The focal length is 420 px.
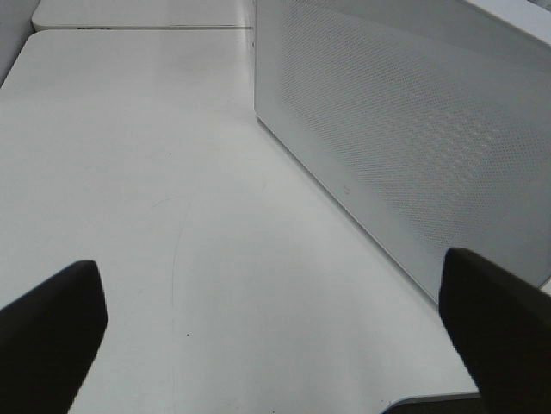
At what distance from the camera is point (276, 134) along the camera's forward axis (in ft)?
1.70

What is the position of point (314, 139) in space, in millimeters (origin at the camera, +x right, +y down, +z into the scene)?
(43, -52, 447)

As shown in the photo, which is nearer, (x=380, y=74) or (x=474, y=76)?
(x=474, y=76)

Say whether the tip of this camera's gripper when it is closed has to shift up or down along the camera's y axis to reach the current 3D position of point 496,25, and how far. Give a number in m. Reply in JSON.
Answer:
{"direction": "up", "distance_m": 0.121}

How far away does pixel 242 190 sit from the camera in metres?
0.47

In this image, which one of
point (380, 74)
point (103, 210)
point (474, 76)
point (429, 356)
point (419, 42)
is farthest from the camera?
point (103, 210)

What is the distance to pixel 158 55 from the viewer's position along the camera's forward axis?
63.5cm

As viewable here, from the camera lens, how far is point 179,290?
1.281 ft

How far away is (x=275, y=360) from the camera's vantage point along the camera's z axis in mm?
352

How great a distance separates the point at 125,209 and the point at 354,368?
273 millimetres

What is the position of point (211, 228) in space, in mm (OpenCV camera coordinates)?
(-64, 41, 436)

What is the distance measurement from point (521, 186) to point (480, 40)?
0.09 m

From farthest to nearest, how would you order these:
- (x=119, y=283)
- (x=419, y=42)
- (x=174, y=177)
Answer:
(x=174, y=177)
(x=119, y=283)
(x=419, y=42)

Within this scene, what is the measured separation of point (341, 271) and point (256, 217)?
0.340 ft

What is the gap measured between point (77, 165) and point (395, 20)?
1.226ft

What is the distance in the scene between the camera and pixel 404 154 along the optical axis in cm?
34.1

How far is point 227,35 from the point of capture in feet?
2.22

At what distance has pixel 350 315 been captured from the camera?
38.0 cm

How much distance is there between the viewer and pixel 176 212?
448 millimetres

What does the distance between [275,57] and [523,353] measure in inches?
15.83

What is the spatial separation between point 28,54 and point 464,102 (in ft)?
2.00

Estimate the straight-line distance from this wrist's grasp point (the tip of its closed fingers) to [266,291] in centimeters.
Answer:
27.9

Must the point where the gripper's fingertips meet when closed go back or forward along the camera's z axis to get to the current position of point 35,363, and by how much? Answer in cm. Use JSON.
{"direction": "back", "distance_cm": 3.2}

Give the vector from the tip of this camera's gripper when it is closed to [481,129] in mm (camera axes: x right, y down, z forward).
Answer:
(132, -69, 151)

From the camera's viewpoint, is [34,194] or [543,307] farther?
[34,194]

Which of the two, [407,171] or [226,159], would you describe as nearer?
[407,171]

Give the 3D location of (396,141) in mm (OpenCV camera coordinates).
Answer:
(98, -37, 342)
